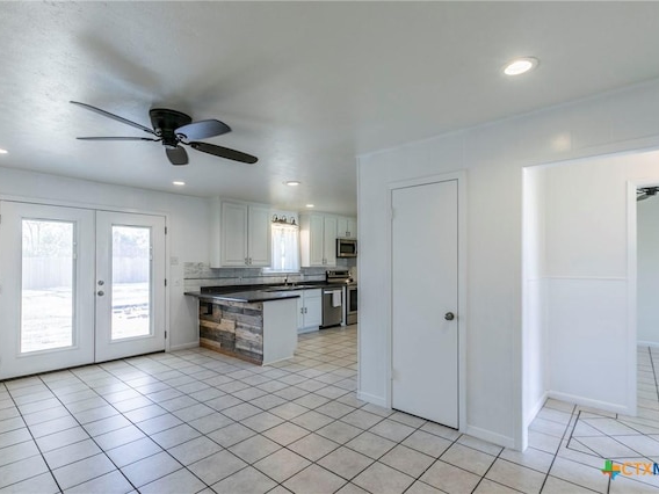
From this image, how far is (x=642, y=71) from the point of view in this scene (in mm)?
1961

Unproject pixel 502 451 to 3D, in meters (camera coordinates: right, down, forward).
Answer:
(1.26, 1.49, 2.57)

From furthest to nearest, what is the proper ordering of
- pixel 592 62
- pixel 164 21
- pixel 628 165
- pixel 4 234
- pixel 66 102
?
pixel 4 234 > pixel 628 165 > pixel 66 102 > pixel 592 62 > pixel 164 21

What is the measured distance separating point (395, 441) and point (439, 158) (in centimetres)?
234

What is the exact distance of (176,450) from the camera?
2.59 meters

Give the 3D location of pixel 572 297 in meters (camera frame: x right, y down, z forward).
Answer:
(2.36, 0.49, 3.43)

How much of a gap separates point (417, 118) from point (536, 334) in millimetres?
2206

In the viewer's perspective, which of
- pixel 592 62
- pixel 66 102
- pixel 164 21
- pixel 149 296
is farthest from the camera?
pixel 149 296

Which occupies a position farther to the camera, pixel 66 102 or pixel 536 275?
pixel 536 275

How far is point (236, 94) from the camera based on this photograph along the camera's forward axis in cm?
225

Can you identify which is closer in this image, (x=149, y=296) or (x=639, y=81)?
(x=639, y=81)

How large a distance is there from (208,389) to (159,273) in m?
2.32

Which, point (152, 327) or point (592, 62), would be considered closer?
point (592, 62)

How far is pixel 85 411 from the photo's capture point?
327 cm

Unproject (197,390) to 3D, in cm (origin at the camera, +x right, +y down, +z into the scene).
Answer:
(-142, 155, 381)

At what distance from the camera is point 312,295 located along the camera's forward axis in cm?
690

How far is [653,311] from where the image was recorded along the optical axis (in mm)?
5583

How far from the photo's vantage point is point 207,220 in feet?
19.8

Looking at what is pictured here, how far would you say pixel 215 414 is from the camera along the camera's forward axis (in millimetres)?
3207

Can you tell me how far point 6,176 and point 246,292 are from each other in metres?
3.27

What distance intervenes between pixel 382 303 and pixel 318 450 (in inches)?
54.6

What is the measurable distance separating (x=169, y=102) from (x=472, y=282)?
2583 millimetres

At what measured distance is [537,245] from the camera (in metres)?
3.30
